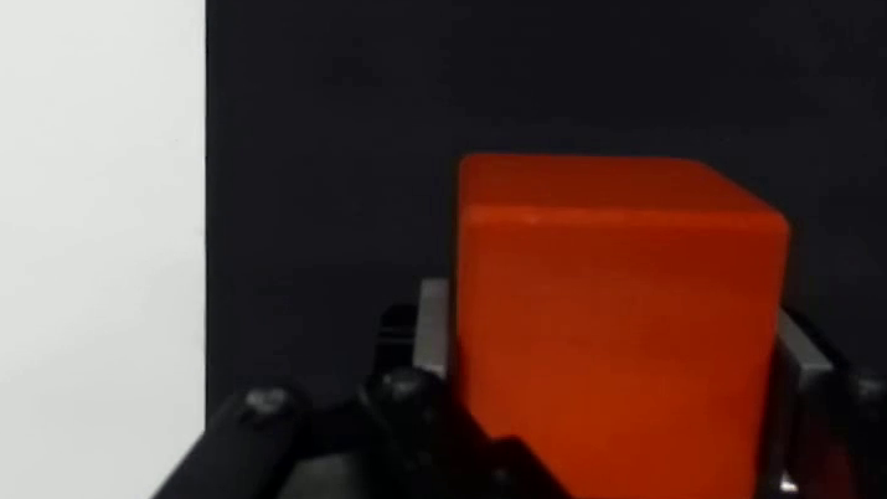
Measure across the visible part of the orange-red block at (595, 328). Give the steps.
Real size ≈ 5.3 cm
Edges: (456, 323), (772, 335)
Size in pixels = √((772 − 456)² + (335 − 323)²) = 316 px
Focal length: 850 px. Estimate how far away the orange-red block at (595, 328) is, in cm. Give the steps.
Distance from the camera = focal length × real size ÷ size in pixels = 850 × 5.3 ÷ 316 = 14.3 cm
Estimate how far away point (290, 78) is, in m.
0.231
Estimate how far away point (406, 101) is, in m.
0.230
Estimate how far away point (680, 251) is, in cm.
13.9
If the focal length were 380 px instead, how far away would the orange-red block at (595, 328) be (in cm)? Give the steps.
Distance from the camera = focal length × real size ÷ size in pixels = 380 × 5.3 ÷ 316 = 6.4 cm
